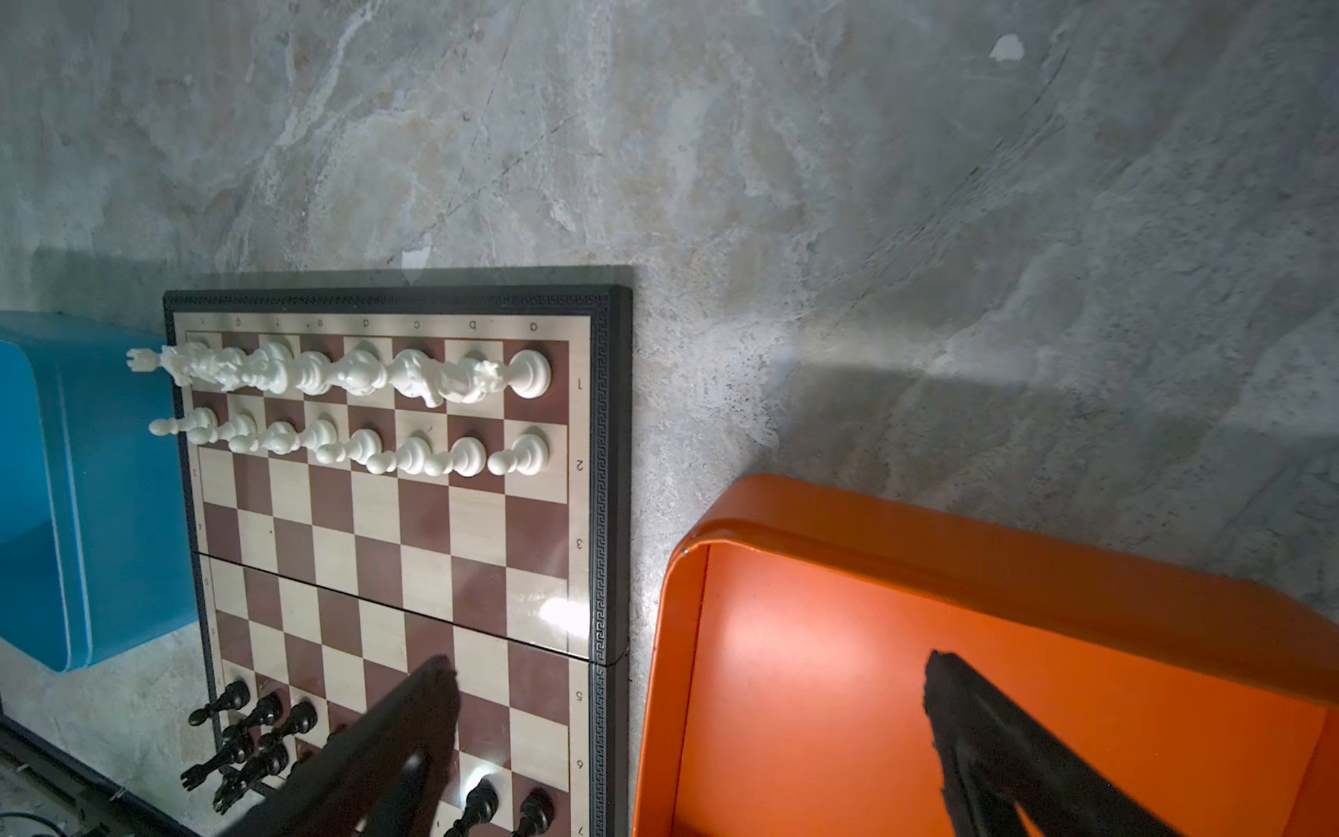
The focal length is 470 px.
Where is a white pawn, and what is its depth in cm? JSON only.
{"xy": [523, 457], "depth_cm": 18.5}
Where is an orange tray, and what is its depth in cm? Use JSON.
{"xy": [848, 608], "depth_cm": 17.2}
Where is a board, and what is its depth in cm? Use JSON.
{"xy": [356, 570], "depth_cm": 24.0}
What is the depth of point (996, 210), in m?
0.147
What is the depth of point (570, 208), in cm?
19.5
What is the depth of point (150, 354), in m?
0.239
